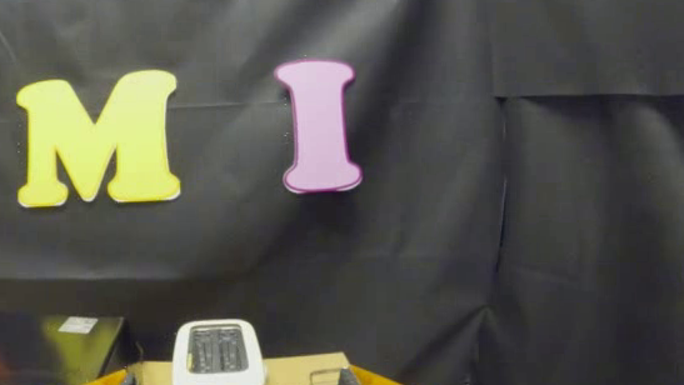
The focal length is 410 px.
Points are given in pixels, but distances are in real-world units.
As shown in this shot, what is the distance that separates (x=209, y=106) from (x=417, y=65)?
46.4 cm

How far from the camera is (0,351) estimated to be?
0.328 metres

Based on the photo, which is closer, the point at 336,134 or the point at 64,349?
the point at 64,349

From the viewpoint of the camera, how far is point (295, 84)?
0.769 meters

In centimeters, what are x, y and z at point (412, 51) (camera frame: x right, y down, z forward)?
(17.5, -35.2, 85.1)

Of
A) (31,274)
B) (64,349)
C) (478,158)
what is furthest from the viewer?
(478,158)

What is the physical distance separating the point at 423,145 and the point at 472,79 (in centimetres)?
23.7

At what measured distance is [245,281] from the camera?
0.747 meters

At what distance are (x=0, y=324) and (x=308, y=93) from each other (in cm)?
72.0

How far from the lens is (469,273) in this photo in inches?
35.16

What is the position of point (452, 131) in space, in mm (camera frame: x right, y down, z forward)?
(254, -153, 879)

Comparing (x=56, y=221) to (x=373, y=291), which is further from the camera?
(x=373, y=291)

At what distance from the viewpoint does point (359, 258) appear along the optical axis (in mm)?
818

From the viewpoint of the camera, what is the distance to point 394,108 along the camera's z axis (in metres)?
0.839

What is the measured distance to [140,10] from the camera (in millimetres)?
679

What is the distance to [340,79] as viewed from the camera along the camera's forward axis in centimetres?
79.5

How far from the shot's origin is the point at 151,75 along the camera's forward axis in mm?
695

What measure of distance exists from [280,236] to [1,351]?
54.1 cm

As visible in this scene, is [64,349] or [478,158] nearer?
[64,349]

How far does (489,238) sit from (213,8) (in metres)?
0.827

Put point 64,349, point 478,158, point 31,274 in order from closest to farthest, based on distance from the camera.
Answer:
point 64,349 < point 31,274 < point 478,158

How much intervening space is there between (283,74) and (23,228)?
638mm

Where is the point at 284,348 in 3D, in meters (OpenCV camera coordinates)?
(-0.105, 0.365, 0.775)
